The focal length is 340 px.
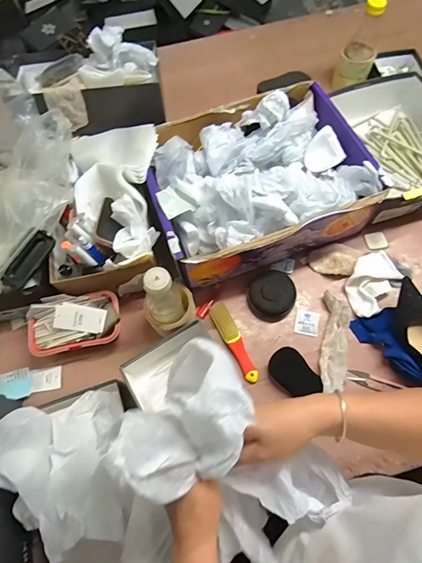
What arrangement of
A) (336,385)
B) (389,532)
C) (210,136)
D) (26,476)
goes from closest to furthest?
(389,532), (26,476), (336,385), (210,136)

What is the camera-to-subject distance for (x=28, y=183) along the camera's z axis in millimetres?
594

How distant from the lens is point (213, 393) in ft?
1.08

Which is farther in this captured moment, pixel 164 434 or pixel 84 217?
pixel 84 217

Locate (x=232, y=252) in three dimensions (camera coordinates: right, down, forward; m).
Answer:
(0.036, -0.048, 0.569)

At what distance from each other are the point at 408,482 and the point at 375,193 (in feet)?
1.46

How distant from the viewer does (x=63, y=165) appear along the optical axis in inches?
25.65

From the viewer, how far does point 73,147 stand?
72.9cm

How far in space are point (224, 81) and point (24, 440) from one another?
1004 millimetres

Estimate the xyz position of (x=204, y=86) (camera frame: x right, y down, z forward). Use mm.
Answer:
(-19, -588, 1029)

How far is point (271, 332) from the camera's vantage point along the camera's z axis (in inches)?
25.98

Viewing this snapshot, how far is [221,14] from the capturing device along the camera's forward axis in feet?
6.33

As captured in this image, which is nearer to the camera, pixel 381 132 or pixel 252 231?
pixel 252 231

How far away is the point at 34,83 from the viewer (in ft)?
2.30

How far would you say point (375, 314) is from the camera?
2.047 ft

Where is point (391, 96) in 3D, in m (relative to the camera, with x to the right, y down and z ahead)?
(0.446, -0.456, 0.840)

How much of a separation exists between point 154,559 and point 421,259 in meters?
0.69

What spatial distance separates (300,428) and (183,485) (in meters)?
0.13

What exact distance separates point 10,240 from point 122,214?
7.68 inches

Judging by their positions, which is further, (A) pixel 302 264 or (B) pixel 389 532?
(A) pixel 302 264

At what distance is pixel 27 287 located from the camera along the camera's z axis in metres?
0.59

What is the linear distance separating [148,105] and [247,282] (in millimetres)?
412

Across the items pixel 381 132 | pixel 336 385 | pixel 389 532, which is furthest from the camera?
pixel 381 132
